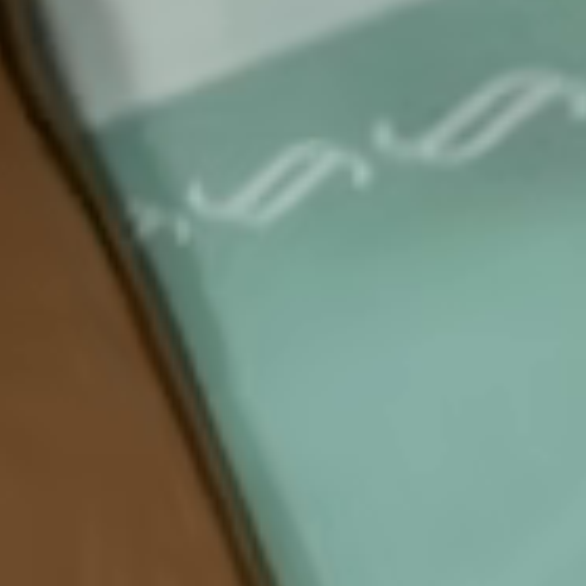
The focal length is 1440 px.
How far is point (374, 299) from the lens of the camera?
23.6 centimetres

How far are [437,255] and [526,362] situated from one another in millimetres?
22

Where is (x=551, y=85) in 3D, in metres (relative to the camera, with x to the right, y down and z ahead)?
(0.036, -0.029, 0.211)

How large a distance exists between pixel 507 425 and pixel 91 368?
80 millimetres

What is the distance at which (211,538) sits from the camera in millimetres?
269

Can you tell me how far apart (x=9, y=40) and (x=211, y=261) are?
5.3 centimetres

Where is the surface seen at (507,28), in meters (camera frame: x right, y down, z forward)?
(0.030, -0.038, 0.212)

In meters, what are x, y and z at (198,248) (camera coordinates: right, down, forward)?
(-0.016, -0.008, 0.248)

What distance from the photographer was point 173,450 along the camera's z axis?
0.27 metres

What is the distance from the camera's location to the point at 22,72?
253 mm

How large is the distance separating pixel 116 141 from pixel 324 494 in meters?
0.07

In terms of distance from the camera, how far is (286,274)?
242 mm

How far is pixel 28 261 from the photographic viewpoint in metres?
0.27

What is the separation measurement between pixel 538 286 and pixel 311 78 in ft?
0.16

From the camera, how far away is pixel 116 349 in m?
0.26

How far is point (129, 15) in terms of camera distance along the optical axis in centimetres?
23.8

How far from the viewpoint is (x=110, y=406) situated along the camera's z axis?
0.27m
